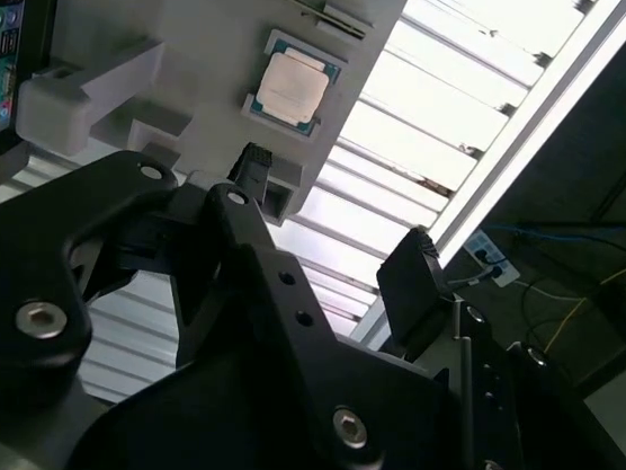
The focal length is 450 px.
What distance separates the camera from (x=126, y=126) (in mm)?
346

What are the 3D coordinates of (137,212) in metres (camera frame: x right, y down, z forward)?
(-0.038, -0.005, 0.097)

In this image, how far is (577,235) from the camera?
4.117 ft

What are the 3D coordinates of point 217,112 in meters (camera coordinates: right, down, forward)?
(-0.072, -0.093, 0.336)

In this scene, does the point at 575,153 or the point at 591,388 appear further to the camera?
the point at 591,388

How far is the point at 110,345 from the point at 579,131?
1188 mm

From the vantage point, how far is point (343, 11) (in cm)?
29.6

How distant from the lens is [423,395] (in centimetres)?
8.9

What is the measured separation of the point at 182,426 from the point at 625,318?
61.81 inches

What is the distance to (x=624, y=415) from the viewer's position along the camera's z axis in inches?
60.34

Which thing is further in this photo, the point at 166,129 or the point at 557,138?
the point at 557,138

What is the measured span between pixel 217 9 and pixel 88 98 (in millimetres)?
134

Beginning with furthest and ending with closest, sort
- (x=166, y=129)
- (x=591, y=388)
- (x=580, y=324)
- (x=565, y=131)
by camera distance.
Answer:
1. (x=591, y=388)
2. (x=580, y=324)
3. (x=565, y=131)
4. (x=166, y=129)

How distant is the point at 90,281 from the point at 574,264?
58.87 inches

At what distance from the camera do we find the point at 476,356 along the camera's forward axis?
3.88 inches

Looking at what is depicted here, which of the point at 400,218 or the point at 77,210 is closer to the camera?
the point at 77,210

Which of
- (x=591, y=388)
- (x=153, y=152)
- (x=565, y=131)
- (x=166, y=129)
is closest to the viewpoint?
(x=166, y=129)

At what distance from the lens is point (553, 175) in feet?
3.97

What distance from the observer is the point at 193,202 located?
11.2cm

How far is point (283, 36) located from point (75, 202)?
0.811 feet

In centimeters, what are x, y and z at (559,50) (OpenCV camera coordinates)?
(17.4, -13.0, 31.3)

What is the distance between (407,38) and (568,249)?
121.8cm

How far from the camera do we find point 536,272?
4.560ft
